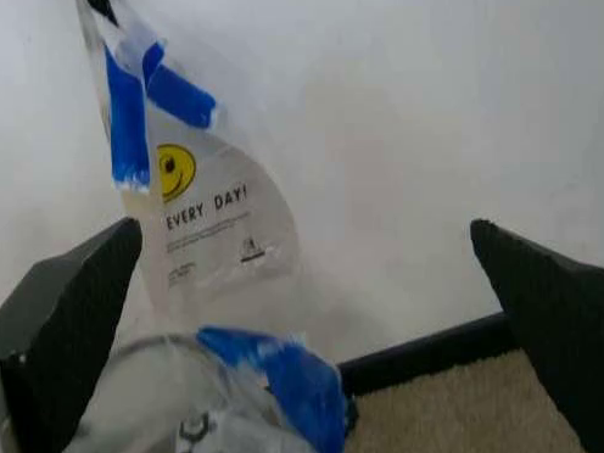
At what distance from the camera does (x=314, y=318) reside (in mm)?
600

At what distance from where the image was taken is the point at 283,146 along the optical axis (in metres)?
0.511

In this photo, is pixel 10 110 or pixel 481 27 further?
pixel 10 110

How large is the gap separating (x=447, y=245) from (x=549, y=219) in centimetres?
12.0

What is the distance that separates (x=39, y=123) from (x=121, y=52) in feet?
0.796

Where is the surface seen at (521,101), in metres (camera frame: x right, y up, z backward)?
(0.247, 0.106, -0.472)

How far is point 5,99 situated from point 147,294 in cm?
29.2

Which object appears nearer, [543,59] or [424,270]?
[543,59]

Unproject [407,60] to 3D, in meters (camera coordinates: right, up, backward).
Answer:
(0.119, 0.142, -0.464)

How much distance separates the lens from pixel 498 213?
20.50 inches

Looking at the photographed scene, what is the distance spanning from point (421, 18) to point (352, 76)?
0.283 ft

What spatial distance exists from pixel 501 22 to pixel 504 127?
0.293ft

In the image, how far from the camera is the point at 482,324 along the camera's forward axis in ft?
1.876

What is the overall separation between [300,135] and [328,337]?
0.791ft

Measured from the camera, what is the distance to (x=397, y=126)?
19.34 inches

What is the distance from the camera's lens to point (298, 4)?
45.0 centimetres

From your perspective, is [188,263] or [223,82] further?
[188,263]

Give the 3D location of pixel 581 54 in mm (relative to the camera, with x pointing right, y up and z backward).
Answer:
(298, 139, -451)

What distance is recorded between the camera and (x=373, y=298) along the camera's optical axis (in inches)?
22.75

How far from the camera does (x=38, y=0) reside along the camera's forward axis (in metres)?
0.468

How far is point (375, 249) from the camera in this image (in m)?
0.551
